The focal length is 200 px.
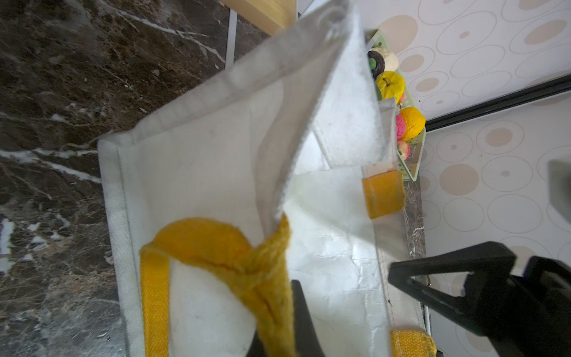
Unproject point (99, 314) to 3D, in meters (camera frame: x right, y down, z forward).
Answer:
(-0.173, 0.119, 0.187)

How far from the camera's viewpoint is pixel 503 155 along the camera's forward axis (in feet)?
2.078

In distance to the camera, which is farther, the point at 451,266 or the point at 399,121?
the point at 399,121

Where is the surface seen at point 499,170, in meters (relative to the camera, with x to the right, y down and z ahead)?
(0.693, -0.028, 0.635)

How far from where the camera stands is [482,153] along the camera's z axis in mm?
671

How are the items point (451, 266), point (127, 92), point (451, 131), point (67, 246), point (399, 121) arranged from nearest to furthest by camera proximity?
point (451, 266) → point (67, 246) → point (127, 92) → point (399, 121) → point (451, 131)

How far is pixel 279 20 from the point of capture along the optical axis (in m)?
0.152

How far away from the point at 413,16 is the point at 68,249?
0.684 metres

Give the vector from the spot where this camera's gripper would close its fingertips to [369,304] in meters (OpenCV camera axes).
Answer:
(0.092, 0.073, 0.116)

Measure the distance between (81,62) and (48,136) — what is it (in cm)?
7.9

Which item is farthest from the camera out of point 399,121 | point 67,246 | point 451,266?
point 399,121

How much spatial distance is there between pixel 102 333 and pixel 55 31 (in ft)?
0.912

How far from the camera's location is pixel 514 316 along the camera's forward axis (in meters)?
0.142

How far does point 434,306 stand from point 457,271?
0.109 ft

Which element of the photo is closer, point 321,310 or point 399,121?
point 321,310

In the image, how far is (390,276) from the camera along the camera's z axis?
0.165 m

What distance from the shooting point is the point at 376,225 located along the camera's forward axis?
8.12 inches

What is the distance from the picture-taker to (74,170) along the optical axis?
191 millimetres

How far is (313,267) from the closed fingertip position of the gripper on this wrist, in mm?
150

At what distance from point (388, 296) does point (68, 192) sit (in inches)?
12.77

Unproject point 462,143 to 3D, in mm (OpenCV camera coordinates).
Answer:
(649, -119, 715)

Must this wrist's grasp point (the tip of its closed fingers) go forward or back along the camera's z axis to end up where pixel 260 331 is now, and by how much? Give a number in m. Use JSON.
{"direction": "back", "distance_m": 0.030}

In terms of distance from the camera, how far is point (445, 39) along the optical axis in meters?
0.487

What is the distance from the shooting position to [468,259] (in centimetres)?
14.4

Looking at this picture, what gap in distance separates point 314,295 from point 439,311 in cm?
11.8

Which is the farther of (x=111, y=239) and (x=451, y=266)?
(x=111, y=239)

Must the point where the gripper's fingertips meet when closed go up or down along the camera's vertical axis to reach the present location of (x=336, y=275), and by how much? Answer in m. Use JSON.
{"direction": "down", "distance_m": 0.050}
